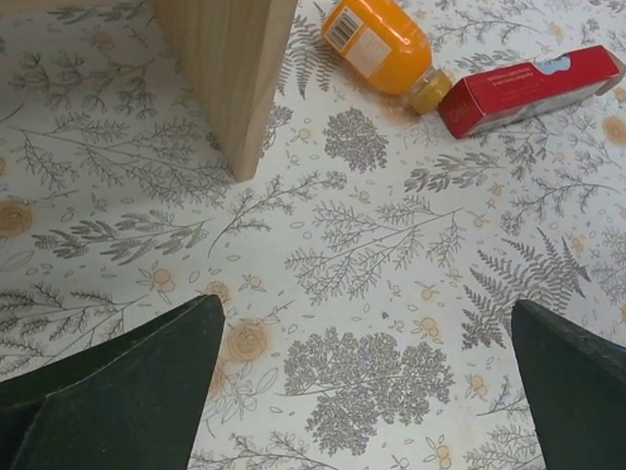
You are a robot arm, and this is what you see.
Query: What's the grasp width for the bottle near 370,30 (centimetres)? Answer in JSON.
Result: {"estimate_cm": 6.1}
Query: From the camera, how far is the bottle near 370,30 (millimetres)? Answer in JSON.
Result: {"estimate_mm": 402}
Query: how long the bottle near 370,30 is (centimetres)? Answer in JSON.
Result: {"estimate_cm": 11.5}
